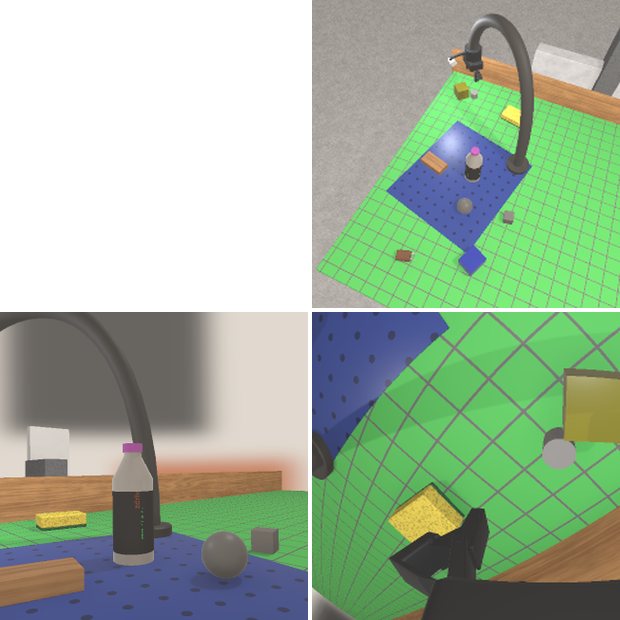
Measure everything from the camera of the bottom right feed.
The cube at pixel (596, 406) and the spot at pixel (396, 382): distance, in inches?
The distance is about 8.8 inches.
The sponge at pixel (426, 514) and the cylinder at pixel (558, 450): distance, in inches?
The distance is about 7.7 inches.
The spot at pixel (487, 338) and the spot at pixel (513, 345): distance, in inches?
The distance is about 1.0 inches.
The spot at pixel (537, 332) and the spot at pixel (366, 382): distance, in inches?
The distance is about 8.5 inches.
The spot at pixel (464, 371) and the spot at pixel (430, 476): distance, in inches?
The distance is about 5.9 inches.
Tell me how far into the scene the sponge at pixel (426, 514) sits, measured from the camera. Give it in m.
The camera is 0.312 meters from the sponge at pixel (426, 514).
